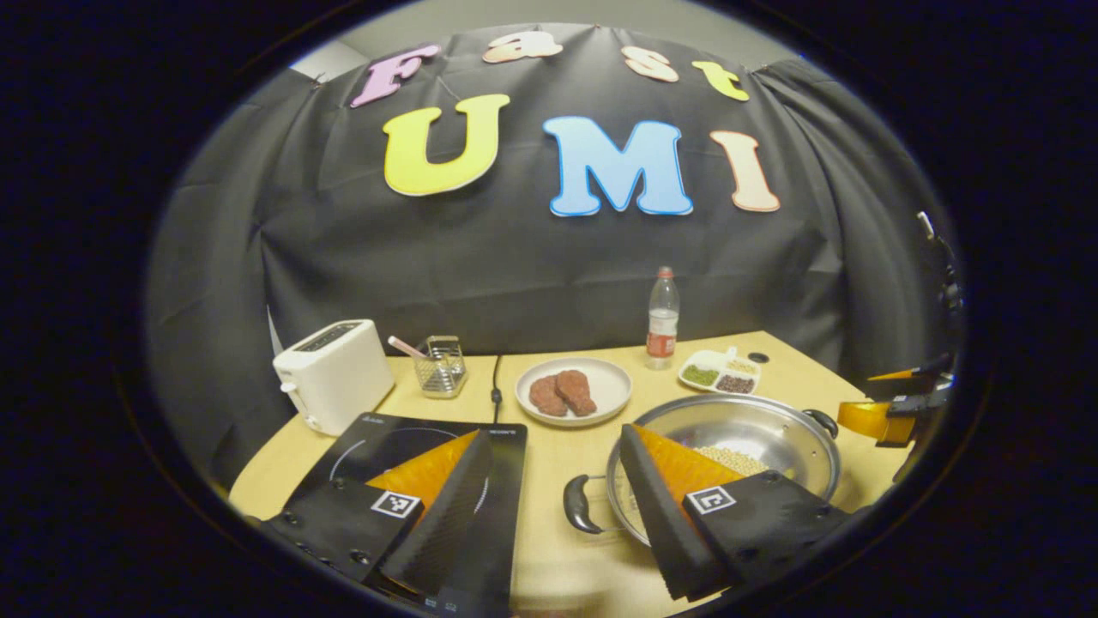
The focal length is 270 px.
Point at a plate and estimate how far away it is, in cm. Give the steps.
Position in the image: (607, 378)
Endpoints: (515, 391), (630, 391)
Size in the image = 630 - 515 = 115 px
True size: about 21.2 cm
Distance = focal length * true size / size in the image = 270 * 21.2 / 115 = 49.8 cm
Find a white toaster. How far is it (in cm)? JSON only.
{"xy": [333, 370], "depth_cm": 35.0}
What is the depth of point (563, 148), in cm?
54.2
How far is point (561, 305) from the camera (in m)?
0.647
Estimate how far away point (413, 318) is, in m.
0.646
